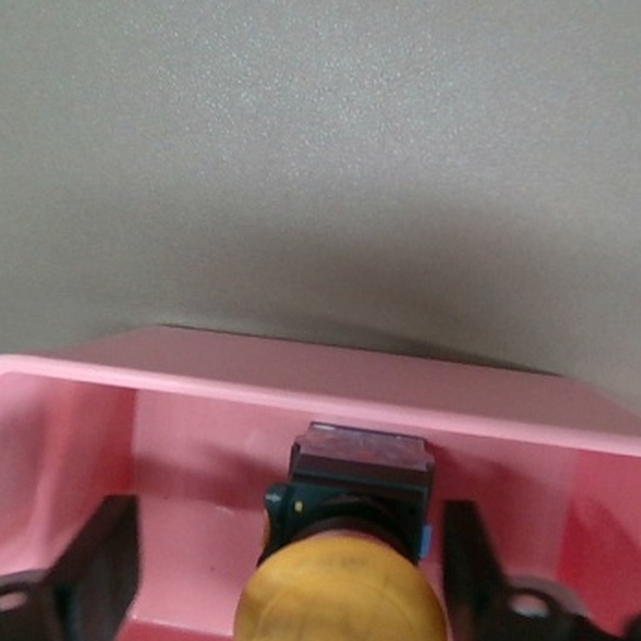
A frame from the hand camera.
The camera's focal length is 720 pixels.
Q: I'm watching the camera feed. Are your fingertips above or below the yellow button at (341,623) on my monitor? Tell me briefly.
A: In the picture, the fingertips are above the yellow button at (341,623).
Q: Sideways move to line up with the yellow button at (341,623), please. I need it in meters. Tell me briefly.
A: 0.010 m to the right, approximately.
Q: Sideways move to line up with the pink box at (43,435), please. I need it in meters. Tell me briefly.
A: 0.055 m to the left, approximately.
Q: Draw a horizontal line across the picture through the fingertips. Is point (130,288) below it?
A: No.
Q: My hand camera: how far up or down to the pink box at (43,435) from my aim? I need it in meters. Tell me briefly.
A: Target offset 0.025 m up.
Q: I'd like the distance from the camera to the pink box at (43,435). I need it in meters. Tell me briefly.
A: It's roughly 0.156 m from the lens.
